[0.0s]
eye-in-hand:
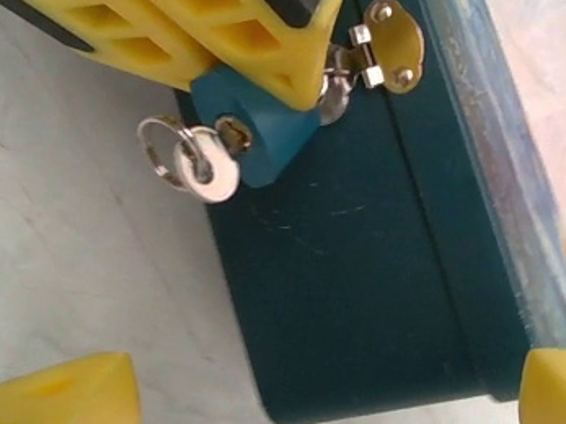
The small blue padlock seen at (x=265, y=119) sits 51 millimetres from the gripper's fingertips.
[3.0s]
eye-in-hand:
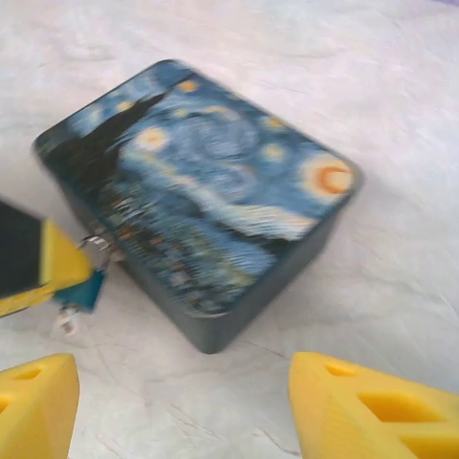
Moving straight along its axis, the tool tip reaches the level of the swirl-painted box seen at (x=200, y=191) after 137 millimetres.
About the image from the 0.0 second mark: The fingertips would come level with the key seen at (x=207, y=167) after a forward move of 33 millimetres.
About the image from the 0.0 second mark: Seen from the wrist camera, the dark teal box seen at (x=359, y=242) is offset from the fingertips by 8 millimetres to the right.
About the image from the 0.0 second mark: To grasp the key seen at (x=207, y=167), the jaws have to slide left.
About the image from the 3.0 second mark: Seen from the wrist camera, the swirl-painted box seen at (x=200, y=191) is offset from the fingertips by 12 millimetres to the right.
